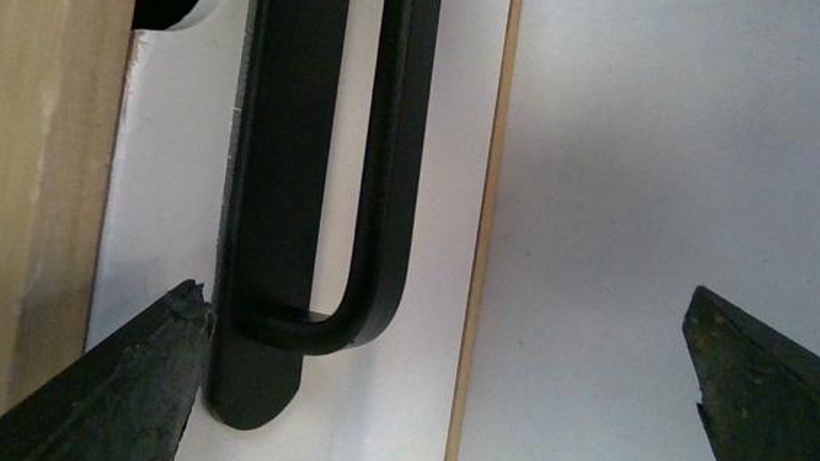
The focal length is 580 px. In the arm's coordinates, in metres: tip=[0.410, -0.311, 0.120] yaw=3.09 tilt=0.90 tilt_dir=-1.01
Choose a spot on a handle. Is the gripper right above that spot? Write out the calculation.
Handle: pixel (391, 101)
Spot straight below the gripper: (639, 302)
Error right in the image ~ -0.011 m
Error up in the image ~ 0.038 m
Image right, in the arm's axes = (cos(yaw), sin(yaw)) = (cos(3.09), sin(3.09)) = (-0.999, 0.052)
Image up, in the arm's axes = (-sin(yaw), cos(yaw)) = (-0.052, -0.999)
Move = error right * image right + error up * image up = -0.011 * (-0.999, 0.052) + 0.038 * (-0.052, -0.999) = (0.009, -0.039) m
Goal = tip + move = (0.410, -0.311) + (0.009, -0.039) = (0.419, -0.350) m
Length of the move = sqrt(0.009**2 + (-0.039)**2) = 0.040 m
Lined up (within 0.02 m)? 0.040 >= 0.02, so no
